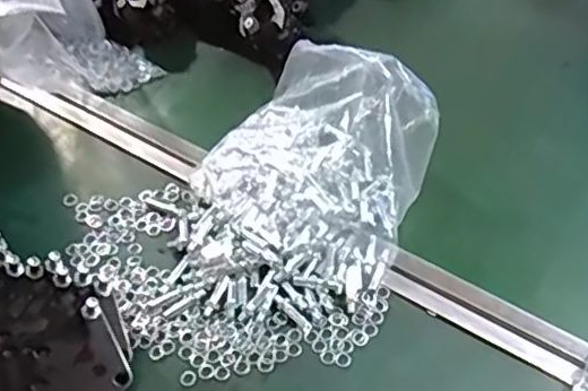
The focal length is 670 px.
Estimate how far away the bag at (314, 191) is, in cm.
57.7
